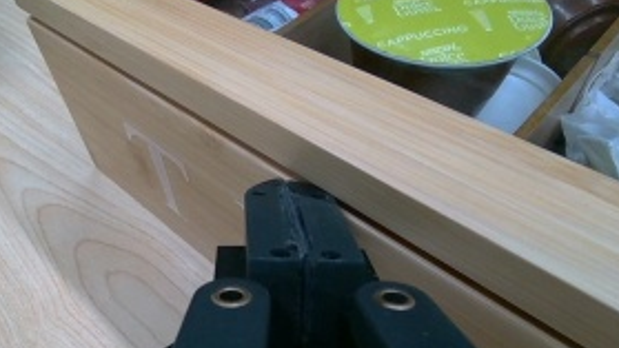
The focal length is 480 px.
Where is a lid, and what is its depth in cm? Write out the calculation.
Location: (451, 14)
Endpoints: (338, 14), (551, 14)
Size in the image = 551 - 338 = 213 px
Real size ≈ 5.2 cm
Distance = focal length * real size / size in the image = 480 * 5.2 / 213 = 11.7 cm
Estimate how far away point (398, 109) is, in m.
0.093
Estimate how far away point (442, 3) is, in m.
0.124
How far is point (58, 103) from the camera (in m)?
0.255
